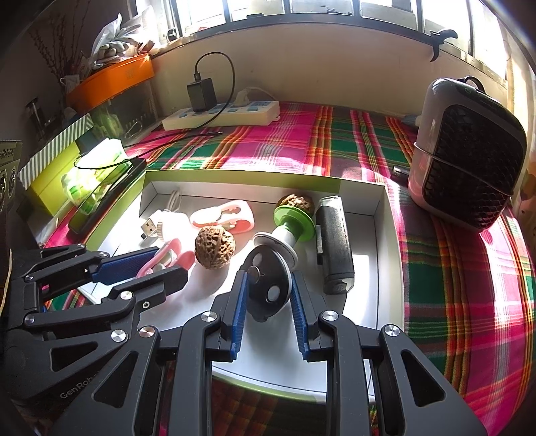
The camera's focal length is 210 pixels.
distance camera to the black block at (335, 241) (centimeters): 12.2
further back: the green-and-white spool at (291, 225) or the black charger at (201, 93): black charger
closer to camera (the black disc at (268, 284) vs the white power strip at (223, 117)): black disc
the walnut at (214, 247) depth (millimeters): 135
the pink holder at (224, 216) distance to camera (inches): 6.1
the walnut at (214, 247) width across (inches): 1.1
